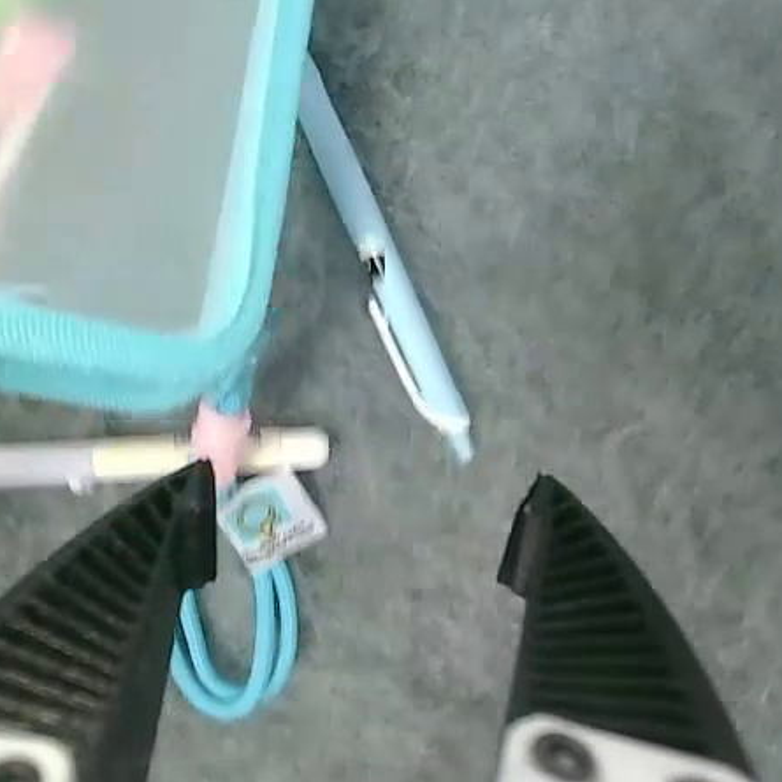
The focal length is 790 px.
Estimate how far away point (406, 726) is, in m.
0.27
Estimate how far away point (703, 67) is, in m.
0.24
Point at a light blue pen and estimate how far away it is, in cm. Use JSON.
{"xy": [410, 345], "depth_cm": 24.3}
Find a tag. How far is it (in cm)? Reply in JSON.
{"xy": [269, 521], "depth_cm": 25.2}
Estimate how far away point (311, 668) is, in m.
0.27
